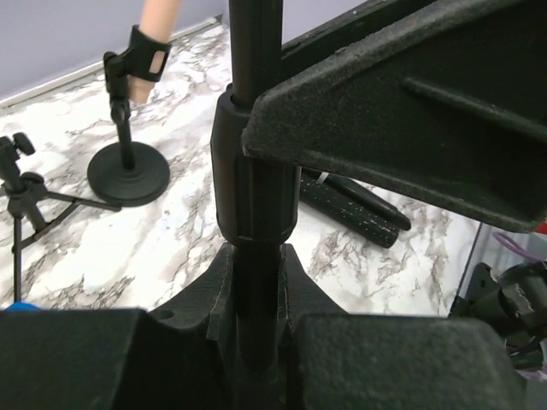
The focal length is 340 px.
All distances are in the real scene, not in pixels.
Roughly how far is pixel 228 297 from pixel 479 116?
0.074 m

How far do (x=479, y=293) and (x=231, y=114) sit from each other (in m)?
0.581

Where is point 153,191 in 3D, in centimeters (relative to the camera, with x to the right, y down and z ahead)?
(-17.5, -2.5, 47.5)

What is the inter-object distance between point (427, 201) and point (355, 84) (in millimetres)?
37

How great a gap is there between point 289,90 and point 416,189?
0.040 m

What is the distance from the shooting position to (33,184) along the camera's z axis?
0.352 metres

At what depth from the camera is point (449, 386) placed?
3.0 cm

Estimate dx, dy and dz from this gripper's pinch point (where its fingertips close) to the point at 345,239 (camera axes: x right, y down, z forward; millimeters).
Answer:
(117, 30, 384)

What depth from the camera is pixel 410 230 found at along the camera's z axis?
0.579 metres

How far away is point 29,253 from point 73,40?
0.372m

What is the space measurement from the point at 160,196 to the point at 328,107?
45.5cm

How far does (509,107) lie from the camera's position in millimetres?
73

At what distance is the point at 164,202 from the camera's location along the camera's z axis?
484mm

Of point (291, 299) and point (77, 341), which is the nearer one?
point (77, 341)

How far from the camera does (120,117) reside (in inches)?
14.69

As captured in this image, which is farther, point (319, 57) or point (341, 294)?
point (341, 294)

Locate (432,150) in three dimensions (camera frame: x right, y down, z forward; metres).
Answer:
(0.037, -0.014, 0.078)

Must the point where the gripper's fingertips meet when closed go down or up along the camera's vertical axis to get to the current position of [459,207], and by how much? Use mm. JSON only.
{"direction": "up", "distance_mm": 19}

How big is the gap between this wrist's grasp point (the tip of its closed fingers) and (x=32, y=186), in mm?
324

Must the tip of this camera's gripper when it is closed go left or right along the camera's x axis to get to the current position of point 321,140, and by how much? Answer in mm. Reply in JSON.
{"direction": "right", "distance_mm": 17}

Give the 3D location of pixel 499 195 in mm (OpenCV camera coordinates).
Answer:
(59, -4, 87)

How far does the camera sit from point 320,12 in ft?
2.229

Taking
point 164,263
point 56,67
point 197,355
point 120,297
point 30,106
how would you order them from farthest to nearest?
point 56,67
point 30,106
point 164,263
point 120,297
point 197,355

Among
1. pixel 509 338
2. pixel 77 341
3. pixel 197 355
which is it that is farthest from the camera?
pixel 509 338

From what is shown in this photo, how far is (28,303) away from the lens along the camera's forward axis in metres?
0.370

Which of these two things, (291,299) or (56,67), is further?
(56,67)

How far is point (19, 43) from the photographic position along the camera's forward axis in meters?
0.491
